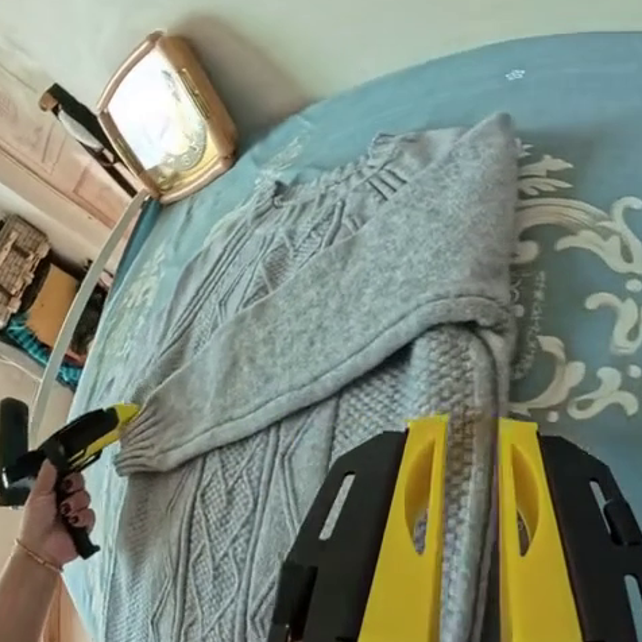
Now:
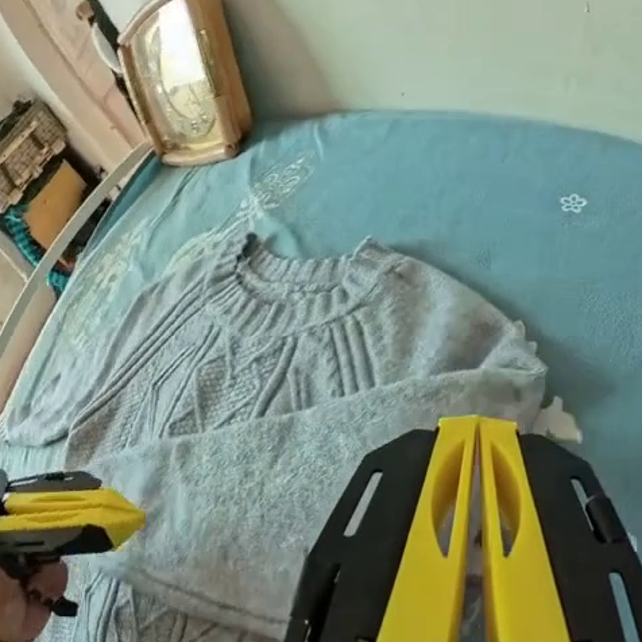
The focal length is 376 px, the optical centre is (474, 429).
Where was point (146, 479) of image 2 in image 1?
[221, 349]
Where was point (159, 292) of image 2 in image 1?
[204, 256]
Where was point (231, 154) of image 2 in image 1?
[228, 164]
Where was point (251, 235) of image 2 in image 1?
[278, 183]
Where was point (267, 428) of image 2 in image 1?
[335, 249]
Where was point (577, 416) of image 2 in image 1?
[565, 159]
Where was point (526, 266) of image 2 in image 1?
[496, 110]
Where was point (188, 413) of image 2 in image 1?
[259, 287]
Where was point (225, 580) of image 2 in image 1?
[315, 358]
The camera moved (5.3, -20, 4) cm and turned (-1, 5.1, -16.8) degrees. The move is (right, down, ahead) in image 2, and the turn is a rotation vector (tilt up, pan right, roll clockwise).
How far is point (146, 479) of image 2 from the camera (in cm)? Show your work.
Match in image 1: (221, 349)
Lens distortion: too large to triangulate
Depth by eye ≈ 25.4 cm
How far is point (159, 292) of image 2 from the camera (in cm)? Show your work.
Match in image 1: (204, 256)
Lens distortion: too large to triangulate
Depth by eye ≈ 36.1 cm
